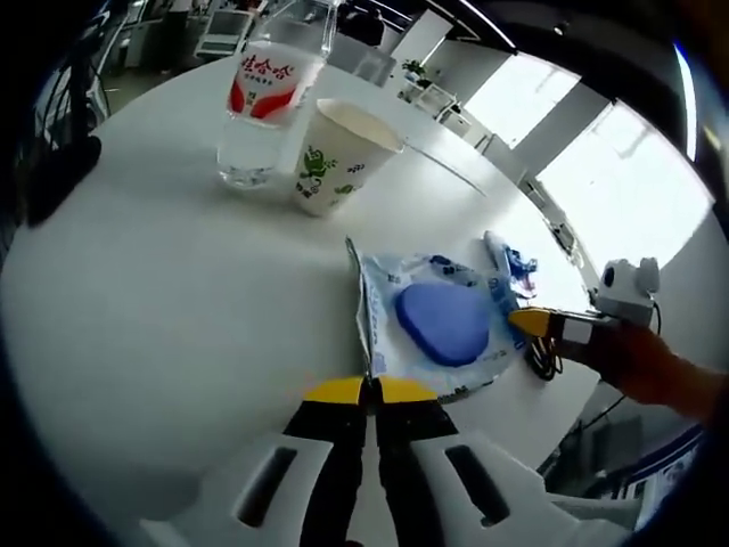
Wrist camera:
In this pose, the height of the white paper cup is 7.9 cm.
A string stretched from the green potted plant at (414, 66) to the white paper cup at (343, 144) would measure 378.3 cm.
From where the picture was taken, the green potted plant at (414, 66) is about 250.1 cm away.
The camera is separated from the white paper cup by 13.7 cm.
